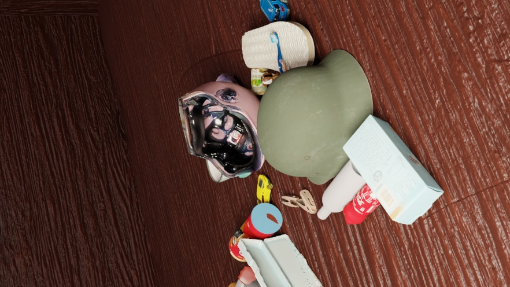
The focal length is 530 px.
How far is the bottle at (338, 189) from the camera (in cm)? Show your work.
Opposite edges: (357, 171), (318, 218)
Physical size parallel to the image plane: about 11.4 cm
Apparent size = sqrt((357 - 318)^2 + (218 - 171)^2) = 61 px
Distance from the camera = focal length * physical size / apparent size = 530 * 11.4 / 61 = 99.0 cm
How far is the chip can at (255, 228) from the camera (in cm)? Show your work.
Opposite edges: (230, 254), (277, 208)
Physical size parallel to the image plane: about 17.4 cm
Apparent size = sqrt((277 - 230)^2 + (254 - 208)^2) = 66 px
Distance from the camera = focal length * physical size / apparent size = 530 * 17.4 / 66 = 139.7 cm
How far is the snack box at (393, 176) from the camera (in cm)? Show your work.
Opposite edges: (357, 129), (425, 213)
Physical size parallel to the image plane: about 16.9 cm
Apparent size = sqrt((425 - 357)^2 + (213 - 129)^2) = 108 px
Distance from the camera = focal length * physical size / apparent size = 530 * 16.9 / 108 = 82.9 cm
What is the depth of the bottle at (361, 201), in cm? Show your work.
Opposite edges: (345, 221), (373, 194)
Physical size parallel to the image plane: about 6.8 cm
Apparent size = sqrt((373 - 345)^2 + (221 - 194)^2) = 39 px
Distance from the camera = focal length * physical size / apparent size = 530 * 6.8 / 39 = 92.4 cm
